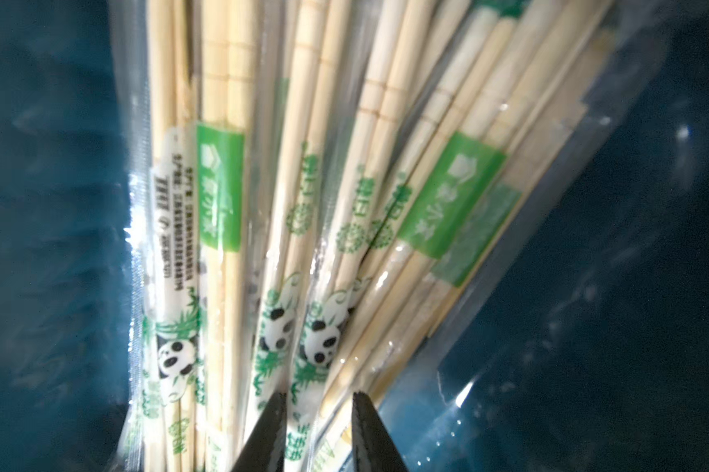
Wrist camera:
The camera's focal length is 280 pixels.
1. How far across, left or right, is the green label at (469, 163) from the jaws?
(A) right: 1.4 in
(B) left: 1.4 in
(A)
